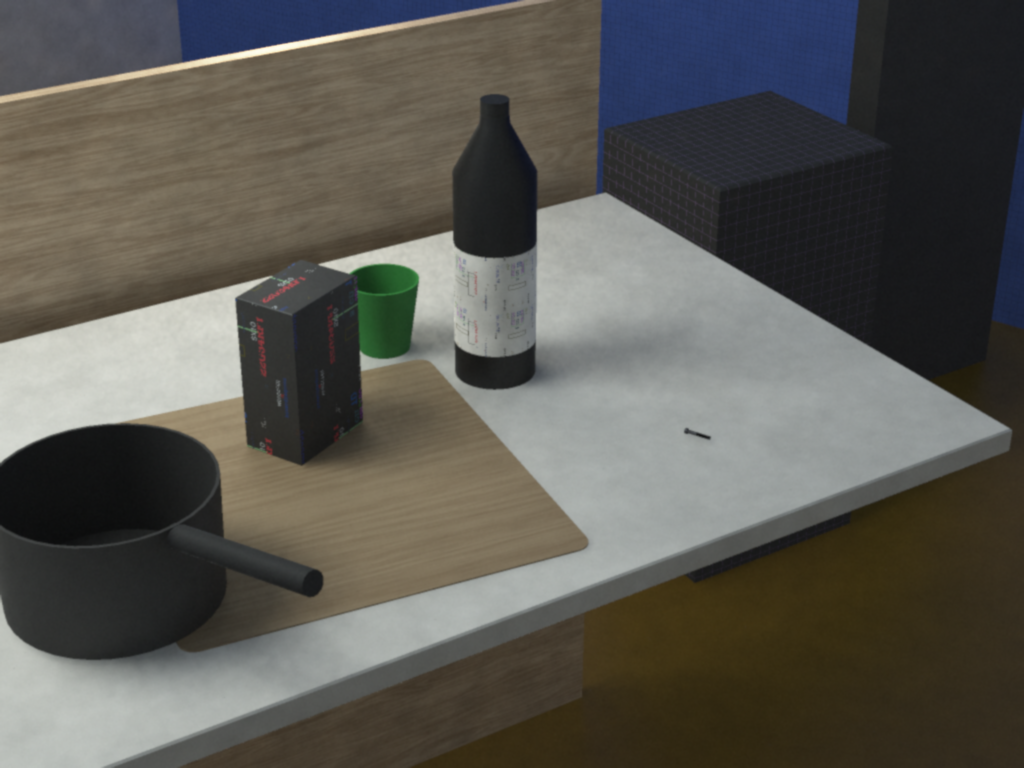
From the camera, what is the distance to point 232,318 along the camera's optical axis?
2.04 meters

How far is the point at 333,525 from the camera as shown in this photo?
1663 millimetres

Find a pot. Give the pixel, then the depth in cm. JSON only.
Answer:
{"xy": [115, 506], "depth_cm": 163.6}

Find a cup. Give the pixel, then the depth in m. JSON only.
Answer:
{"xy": [386, 309], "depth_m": 1.916}

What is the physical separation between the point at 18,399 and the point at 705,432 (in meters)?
0.72

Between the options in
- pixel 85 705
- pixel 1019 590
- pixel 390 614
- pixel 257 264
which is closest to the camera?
pixel 85 705

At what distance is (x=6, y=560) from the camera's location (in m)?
1.47

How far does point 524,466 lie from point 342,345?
0.22m

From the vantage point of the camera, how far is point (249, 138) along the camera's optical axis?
2091 millimetres

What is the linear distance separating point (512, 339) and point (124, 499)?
0.46 m

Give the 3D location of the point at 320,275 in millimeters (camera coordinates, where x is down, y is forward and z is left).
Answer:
(-107, 1748, 189)

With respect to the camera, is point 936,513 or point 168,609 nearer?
point 168,609

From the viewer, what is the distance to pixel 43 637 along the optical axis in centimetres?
148.5

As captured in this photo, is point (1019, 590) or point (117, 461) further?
point (1019, 590)

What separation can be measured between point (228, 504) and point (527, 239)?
413 mm

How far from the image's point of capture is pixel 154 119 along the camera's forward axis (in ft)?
6.61

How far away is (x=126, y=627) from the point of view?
1.47 meters

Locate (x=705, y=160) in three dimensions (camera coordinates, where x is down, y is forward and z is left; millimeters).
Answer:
(-359, 2846, -311)

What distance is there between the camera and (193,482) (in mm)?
1598
